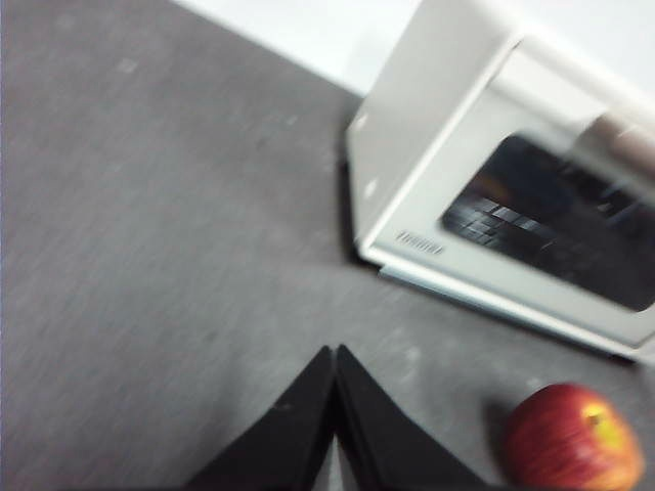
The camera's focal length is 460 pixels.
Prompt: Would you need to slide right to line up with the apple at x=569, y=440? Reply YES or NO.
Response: YES

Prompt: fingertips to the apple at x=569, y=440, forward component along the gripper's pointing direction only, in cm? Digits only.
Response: 11.6

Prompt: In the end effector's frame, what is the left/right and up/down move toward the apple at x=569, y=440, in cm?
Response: right: 13.9; down: 13.5

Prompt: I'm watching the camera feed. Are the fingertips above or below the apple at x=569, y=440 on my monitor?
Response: above

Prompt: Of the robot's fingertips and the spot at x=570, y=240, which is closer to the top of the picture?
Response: the spot at x=570, y=240

